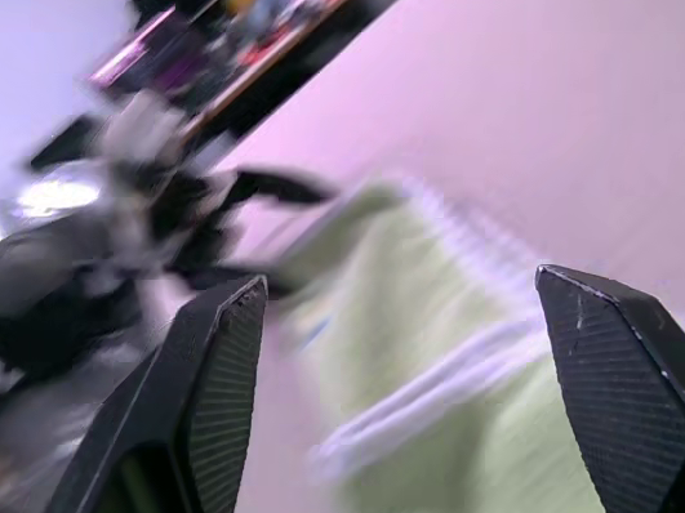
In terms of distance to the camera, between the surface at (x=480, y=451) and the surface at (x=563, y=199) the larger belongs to the surface at (x=563, y=199).
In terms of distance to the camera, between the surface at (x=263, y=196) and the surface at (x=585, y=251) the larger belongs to the surface at (x=263, y=196).
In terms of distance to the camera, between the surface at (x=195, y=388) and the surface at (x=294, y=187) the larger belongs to the surface at (x=294, y=187).
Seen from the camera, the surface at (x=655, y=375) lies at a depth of 6.3 cm.
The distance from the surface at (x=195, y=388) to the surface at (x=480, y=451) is 13.4 cm.
